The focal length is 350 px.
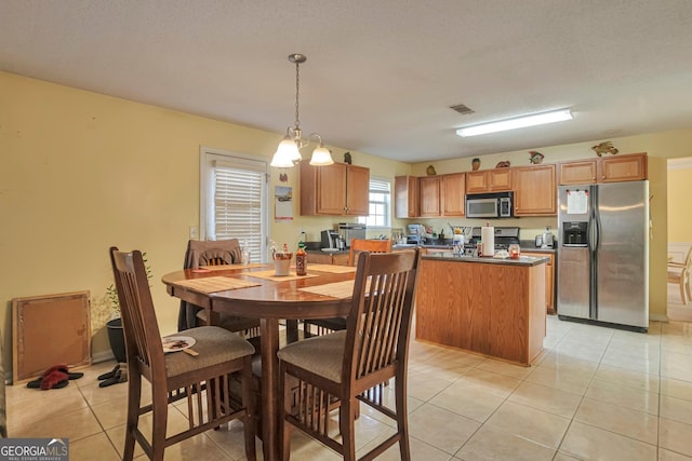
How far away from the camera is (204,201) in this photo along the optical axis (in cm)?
372

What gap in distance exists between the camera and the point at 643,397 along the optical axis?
2363 millimetres

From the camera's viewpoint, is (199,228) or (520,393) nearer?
(520,393)

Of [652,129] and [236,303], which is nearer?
[236,303]

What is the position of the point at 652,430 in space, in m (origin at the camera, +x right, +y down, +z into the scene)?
(1.74, 1.14, 1.99)

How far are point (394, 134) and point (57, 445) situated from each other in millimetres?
4073

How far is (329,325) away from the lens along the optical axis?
2.40 m

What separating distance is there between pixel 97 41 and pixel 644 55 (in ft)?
11.6

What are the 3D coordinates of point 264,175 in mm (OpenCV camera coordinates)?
(-993, -671, 4262)

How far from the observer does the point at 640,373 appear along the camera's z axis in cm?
277

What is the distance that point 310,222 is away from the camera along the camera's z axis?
16.0ft

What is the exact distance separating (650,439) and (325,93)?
317 centimetres

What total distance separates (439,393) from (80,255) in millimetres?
3089

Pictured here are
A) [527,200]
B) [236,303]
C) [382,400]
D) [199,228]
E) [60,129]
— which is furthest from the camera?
[527,200]

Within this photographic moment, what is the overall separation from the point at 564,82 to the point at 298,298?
9.03 feet

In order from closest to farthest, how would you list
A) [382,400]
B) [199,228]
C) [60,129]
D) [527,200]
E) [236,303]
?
[236,303]
[382,400]
[60,129]
[199,228]
[527,200]

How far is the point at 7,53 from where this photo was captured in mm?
2322

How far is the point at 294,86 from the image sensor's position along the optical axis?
288cm

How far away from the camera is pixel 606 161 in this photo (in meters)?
4.29

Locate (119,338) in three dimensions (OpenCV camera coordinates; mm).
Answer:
(-1858, 887, 2873)

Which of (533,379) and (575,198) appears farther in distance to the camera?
(575,198)

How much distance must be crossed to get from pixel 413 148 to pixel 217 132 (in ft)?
9.16

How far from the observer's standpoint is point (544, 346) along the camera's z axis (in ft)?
11.2
